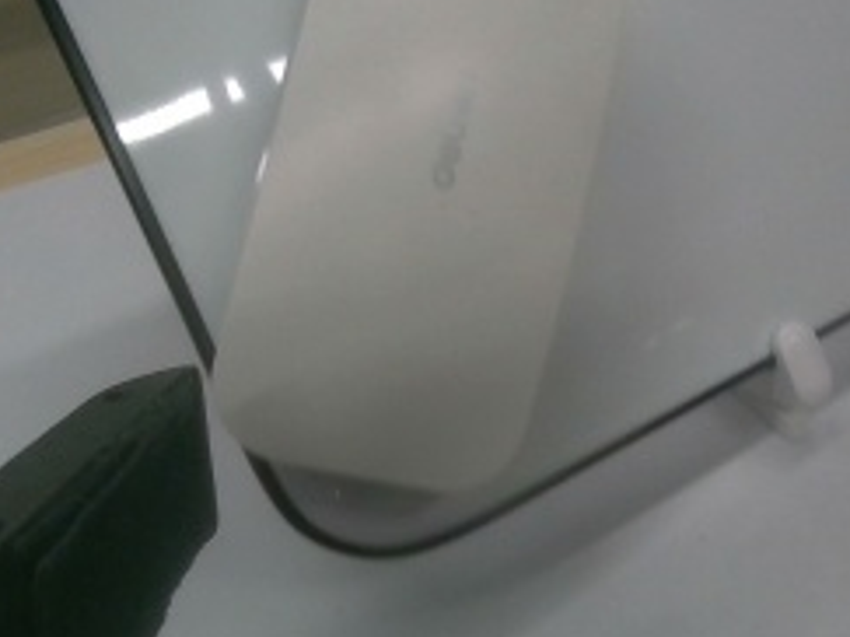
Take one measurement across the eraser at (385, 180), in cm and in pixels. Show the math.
Actual span ≈ 6.6 cm
Edge pixels: (266, 151), (578, 229)
Span in pixels = √((578 − 266)² + (229 − 151)²) = 322 px
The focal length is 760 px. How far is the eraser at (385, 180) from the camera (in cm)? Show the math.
Depth = focal length × actual span ÷ span in pixels = 760 × 6.6 ÷ 322 = 15.6 cm
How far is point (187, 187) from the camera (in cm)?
15.1
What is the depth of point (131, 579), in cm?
7.3
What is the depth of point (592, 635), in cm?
18.4
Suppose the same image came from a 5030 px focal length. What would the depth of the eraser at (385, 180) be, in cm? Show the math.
Depth = focal length × actual span ÷ span in pixels = 5030 × 6.6 ÷ 322 = 103.1 cm
